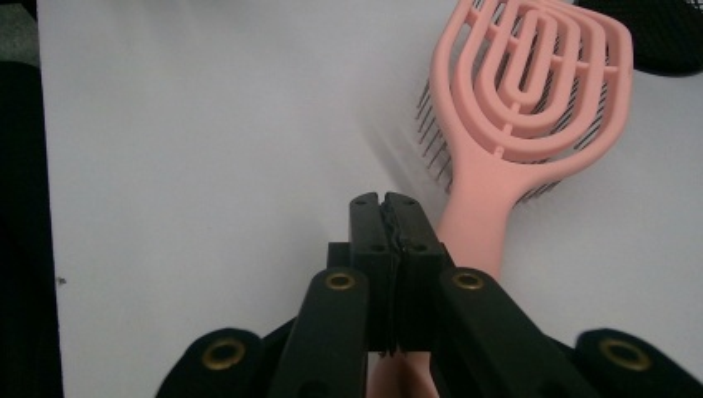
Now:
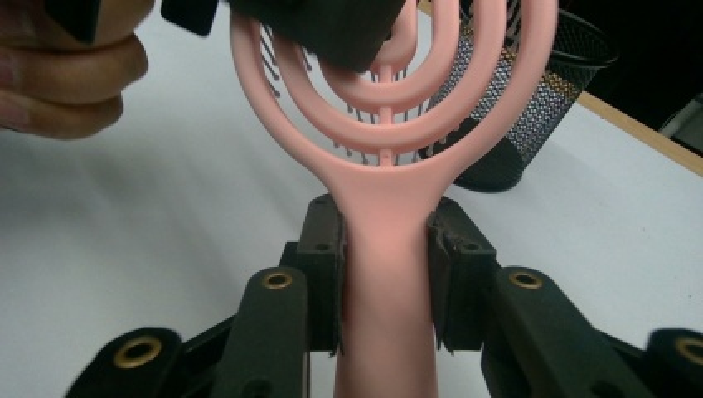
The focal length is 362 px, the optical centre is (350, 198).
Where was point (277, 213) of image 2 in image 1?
[407, 66]
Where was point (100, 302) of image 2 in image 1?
[238, 120]
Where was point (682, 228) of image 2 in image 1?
out of view
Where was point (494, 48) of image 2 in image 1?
moved
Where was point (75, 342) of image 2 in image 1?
[218, 148]
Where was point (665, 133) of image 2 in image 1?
out of view
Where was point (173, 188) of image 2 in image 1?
[303, 31]
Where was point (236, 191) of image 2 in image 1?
[365, 41]
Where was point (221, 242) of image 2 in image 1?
[348, 86]
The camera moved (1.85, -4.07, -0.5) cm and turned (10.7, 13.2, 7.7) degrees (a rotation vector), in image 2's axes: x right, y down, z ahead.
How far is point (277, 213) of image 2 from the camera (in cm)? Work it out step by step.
Match in image 1: (407, 66)
Lens distortion: small
Corrected for the turn = (407, 66) rotated by (-10.7, -13.2, -7.7) degrees = (310, 138)
Disparity in y = 138 - 213 = -75 px
Pixels from centre = 138 - 198 = -60 px
Depth = (focal length · move down - pixels from centre · move ahead) / disparity = (362 · (-4.07) - (-60) · (-0.5)) / (-75) = (-1473.34 - 30) / (-75) = -1503.34 / (-75) = 20.0 cm
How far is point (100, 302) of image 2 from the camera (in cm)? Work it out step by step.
Match in image 1: (238, 120)
Lens distortion: small
Corrected for the turn = (238, 120) rotated by (-10.7, -13.2, -7.7) degrees = (135, 207)
Disparity in y = 207 - 302 = -95 px
Pixels from centre = 207 - 198 = 9 px
Depth = (focal length · move down - pixels from centre · move ahead) / disparity = (362 · (-4.07) - 9 · (-0.5)) / (-95) = (-1473.34 - (-4.5)) / (-95) = -1468.84 / (-95) = 15.5 cm
